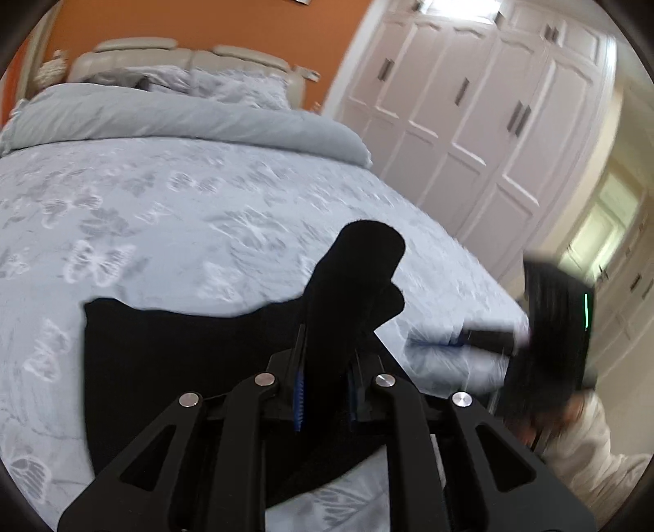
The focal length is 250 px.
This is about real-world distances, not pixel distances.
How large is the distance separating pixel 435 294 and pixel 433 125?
1486 millimetres

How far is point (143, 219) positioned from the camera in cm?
34.2

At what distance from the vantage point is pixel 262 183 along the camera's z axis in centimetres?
60.6

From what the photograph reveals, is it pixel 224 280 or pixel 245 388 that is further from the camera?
pixel 224 280

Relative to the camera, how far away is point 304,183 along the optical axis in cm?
70.6

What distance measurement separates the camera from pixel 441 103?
134.8 cm

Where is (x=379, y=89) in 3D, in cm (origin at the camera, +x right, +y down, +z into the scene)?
(45.9, -151.8, 174.7)

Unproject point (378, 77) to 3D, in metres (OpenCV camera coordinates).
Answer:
(0.461, -1.653, 1.725)

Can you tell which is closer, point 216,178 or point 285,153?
point 216,178

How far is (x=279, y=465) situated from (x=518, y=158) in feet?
5.368

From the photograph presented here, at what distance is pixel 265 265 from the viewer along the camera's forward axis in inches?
14.77

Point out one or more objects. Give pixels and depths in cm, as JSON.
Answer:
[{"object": "bed", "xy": [204, 196], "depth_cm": 46.3}, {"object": "folded grey duvet", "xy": [184, 119], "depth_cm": 67.4}]

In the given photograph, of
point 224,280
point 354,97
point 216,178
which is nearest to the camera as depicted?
point 224,280

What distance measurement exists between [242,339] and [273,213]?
33.1cm

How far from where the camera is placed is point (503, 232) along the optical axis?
1184mm

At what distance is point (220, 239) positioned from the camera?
383 millimetres

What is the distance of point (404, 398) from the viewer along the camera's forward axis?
0.062 meters

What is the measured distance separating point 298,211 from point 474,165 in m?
1.305
